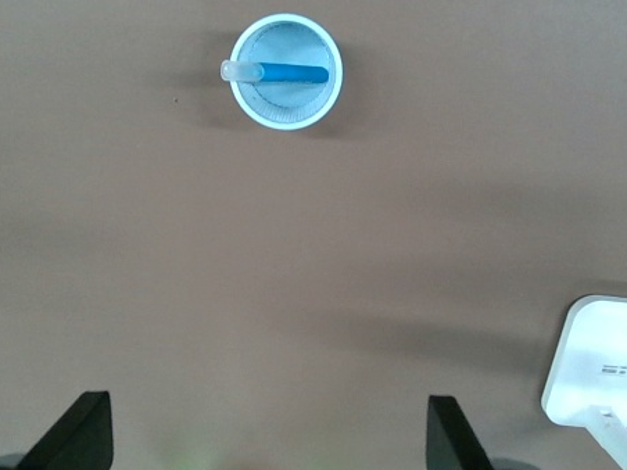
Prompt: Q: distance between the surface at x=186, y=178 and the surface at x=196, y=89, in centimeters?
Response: Taking depth into account, the surface at x=186, y=178 and the surface at x=196, y=89 are 9.0 cm apart.

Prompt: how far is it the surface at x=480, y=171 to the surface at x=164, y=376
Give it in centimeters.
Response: The direct distance between the surface at x=480, y=171 and the surface at x=164, y=376 works out to 42.3 cm.

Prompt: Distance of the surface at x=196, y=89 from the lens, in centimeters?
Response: The surface at x=196, y=89 has a depth from the camera of 51.6 cm.

